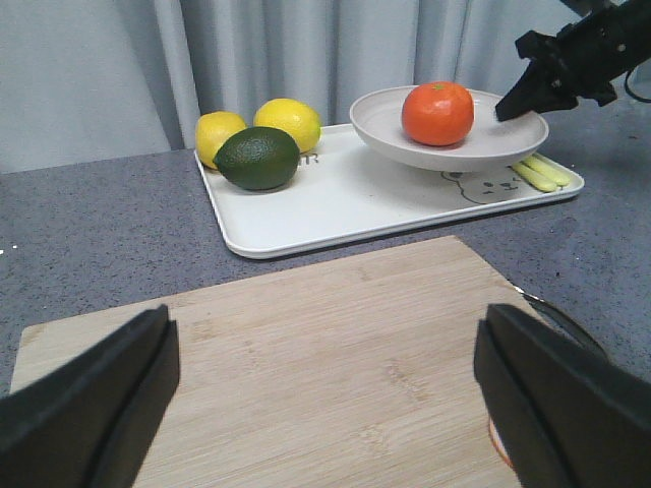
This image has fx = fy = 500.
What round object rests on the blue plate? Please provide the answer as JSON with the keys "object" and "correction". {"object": "a round red-orange item", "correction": "The plate is white, not blue."}
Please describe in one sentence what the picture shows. The picture shows a wooden board in the foreground on a dark speckled surface, with a tray of yellow and dark green produce-like items behind it and a plate bearing a round item near a black gripper-like device.
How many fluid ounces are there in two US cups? 16 US fluid ounces
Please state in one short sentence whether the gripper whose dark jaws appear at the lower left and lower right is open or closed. The gripper is open.
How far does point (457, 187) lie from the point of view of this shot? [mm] 532 mm
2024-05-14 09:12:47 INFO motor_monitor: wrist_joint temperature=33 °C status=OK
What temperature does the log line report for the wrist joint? 33 °C
